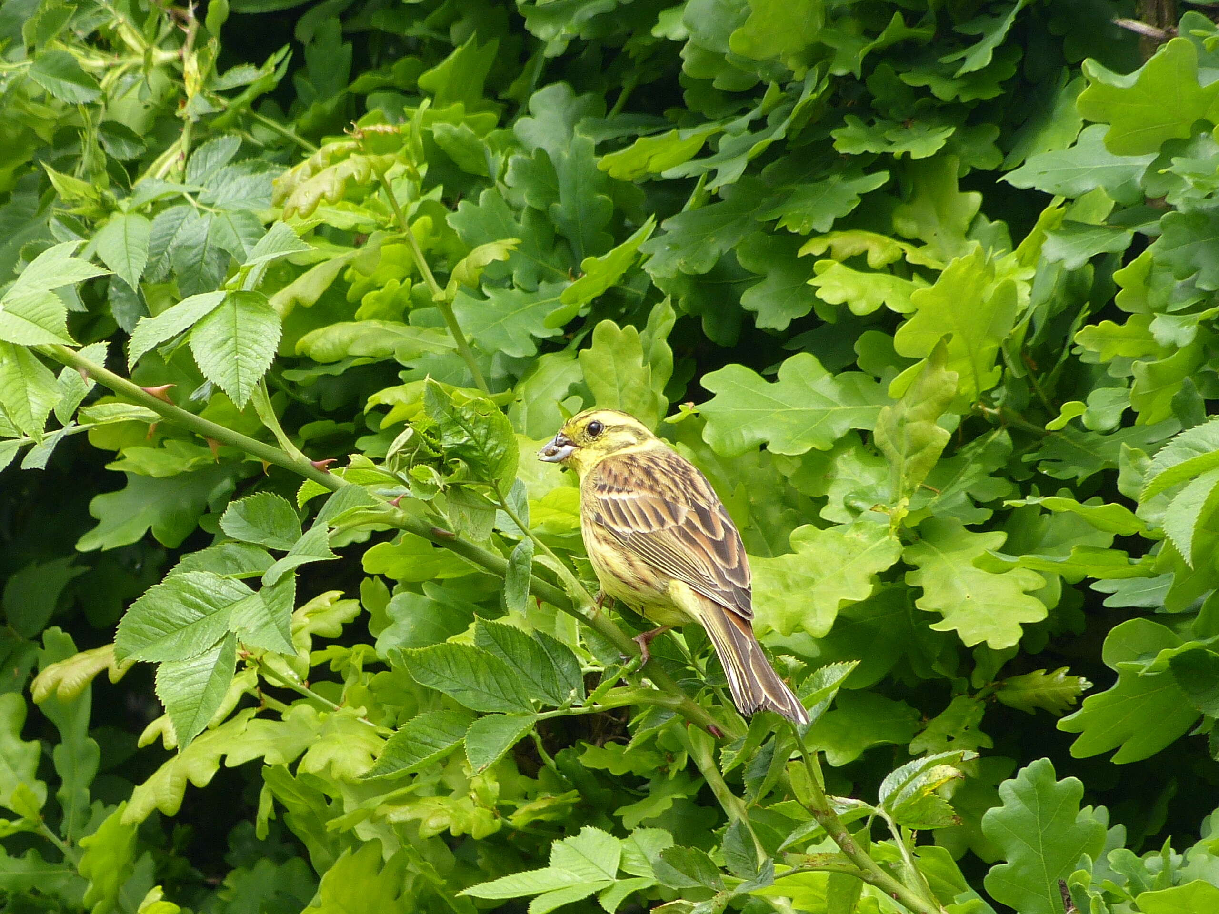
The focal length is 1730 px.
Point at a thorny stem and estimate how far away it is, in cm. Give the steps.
Position in the image: (408, 525)
Edges: (53, 345), (740, 735)
Apparent span = √((740 − 53)² + (735 − 345)²) = 790 px
True span ≈ 26.5 cm
Depth = focal length × true span ÷ apparent span = 1730 × 26.5 ÷ 790 = 58.0 cm
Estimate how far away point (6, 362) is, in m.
0.559
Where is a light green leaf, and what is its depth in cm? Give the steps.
Position in the image: (788, 406)
Edges: (702, 413), (885, 399)
Apparent span = √((885 − 702)² + (413 − 399)²) = 184 px
True span ≈ 8.2 cm
Depth = focal length × true span ÷ apparent span = 1730 × 8.2 ÷ 184 = 77.1 cm
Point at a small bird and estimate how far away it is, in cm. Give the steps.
Position in the image: (667, 546)
Edges: (579, 414), (796, 721)
Apparent span = √((796 − 579)² + (721 − 414)²) = 376 px
True span ≈ 15.2 cm
Depth = focal length × true span ÷ apparent span = 1730 × 15.2 ÷ 376 = 69.9 cm
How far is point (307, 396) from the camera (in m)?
0.915
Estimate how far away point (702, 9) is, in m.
0.823
